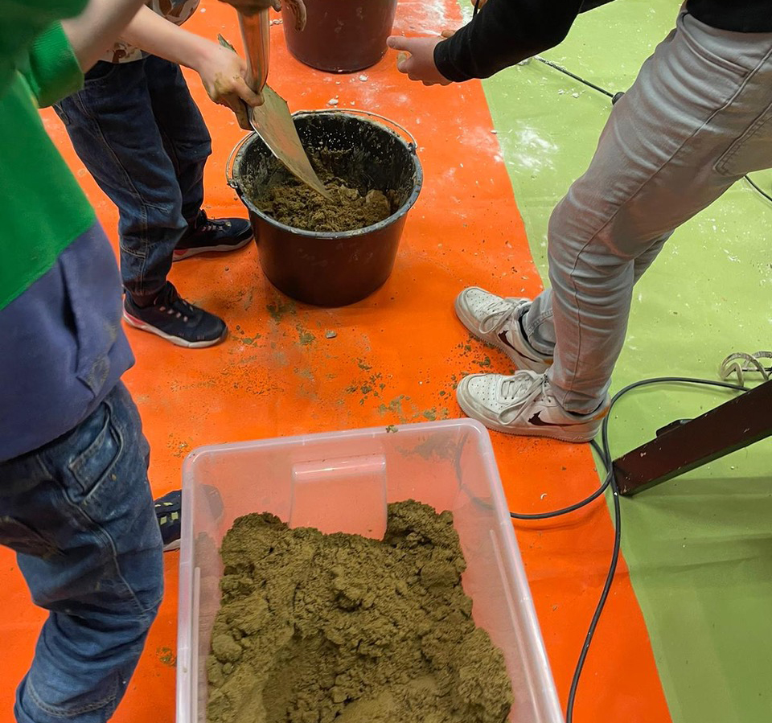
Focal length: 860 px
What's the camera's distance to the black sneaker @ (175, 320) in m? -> ~1.49 m.
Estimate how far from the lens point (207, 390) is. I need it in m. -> ~1.46 m.
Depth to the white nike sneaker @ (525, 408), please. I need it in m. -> ~1.42 m.
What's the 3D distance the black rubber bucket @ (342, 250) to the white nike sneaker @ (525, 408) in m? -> ~0.40 m.
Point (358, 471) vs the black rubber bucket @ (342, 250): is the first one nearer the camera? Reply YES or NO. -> YES.
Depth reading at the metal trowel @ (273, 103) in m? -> ~1.33 m.
